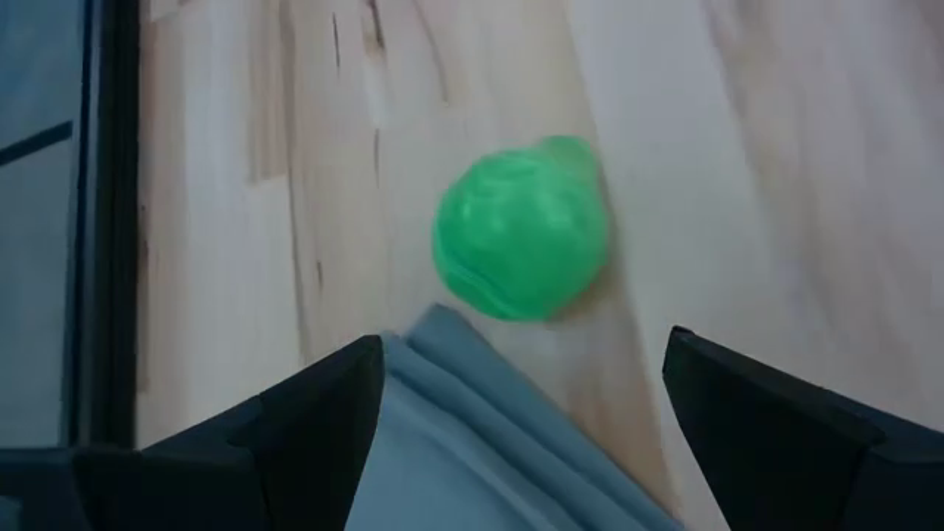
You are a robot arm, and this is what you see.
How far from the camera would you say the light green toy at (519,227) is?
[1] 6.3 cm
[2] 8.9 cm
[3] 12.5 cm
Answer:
[3] 12.5 cm
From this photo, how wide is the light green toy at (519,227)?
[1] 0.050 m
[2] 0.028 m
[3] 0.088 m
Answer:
[1] 0.050 m
